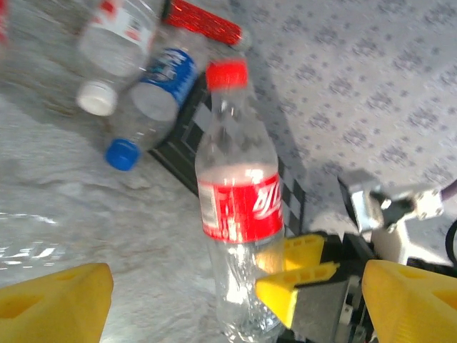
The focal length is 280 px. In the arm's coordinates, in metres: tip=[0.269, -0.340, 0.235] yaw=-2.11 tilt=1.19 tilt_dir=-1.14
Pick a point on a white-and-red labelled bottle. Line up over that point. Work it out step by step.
White-and-red labelled bottle: at (237, 157)
Spot straight below the gripper: (3, 287)
Error right in the image: about 0.063 m
Error up in the image: about 0.084 m
Image right, in the arm's axes = (cos(yaw), sin(yaw)) = (cos(-2.11), sin(-2.11)) = (-0.513, -0.858)
Image up, in the arm's axes = (-sin(yaw), cos(yaw)) = (0.858, -0.513)
Move = error right * image right + error up * image up = 0.063 * (-0.513, -0.858) + 0.084 * (0.858, -0.513) = (0.040, -0.097) m
Goal = tip + move = (0.269, -0.340) + (0.040, -0.097) = (0.309, -0.437) m
Distance to move = sqrt(0.040^2 + (-0.097)^2) = 0.105 m
Lined up before moving (within 0.02 m)? 0.105 >= 0.02, so no
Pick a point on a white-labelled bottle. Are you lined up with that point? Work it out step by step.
White-labelled bottle: at (116, 39)
Spot straight below the gripper: (3, 287)
Error right in the image: about 0.011 m
Error up in the image: about 0.230 m
Image right, in the arm's axes = (cos(yaw), sin(yaw)) = (cos(-2.11), sin(-2.11)) = (-0.513, -0.858)
Image up, in the arm's axes = (-sin(yaw), cos(yaw)) = (0.858, -0.513)
Move = error right * image right + error up * image up = 0.011 * (-0.513, -0.858) + 0.230 * (0.858, -0.513) = (0.192, -0.127) m
Goal = tip + move = (0.269, -0.340) + (0.192, -0.127) = (0.461, -0.467) m
Distance to move = sqrt(0.192^2 + (-0.127)^2) = 0.230 m
Lined up (within 0.02 m)? 0.230 >= 0.02, so no
